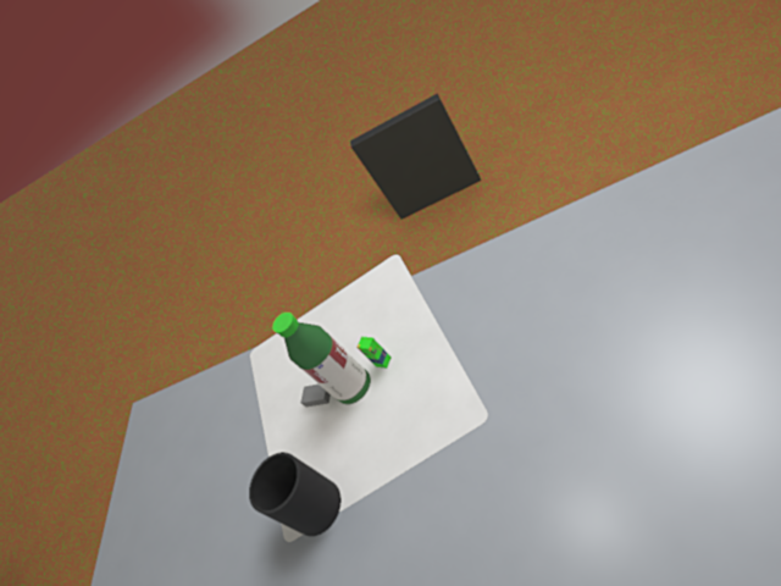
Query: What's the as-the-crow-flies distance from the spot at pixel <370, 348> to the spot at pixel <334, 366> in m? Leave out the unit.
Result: 0.06
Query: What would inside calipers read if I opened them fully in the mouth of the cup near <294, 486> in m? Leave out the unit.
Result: 0.07
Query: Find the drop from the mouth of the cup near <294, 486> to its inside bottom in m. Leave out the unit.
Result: 0.09
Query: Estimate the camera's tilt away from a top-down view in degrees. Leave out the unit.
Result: 48
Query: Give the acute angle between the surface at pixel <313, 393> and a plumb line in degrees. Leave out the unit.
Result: 89
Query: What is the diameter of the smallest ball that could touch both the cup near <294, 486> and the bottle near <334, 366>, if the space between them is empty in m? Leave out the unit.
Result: 0.11
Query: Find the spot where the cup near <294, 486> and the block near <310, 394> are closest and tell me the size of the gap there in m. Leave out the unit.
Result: 0.11
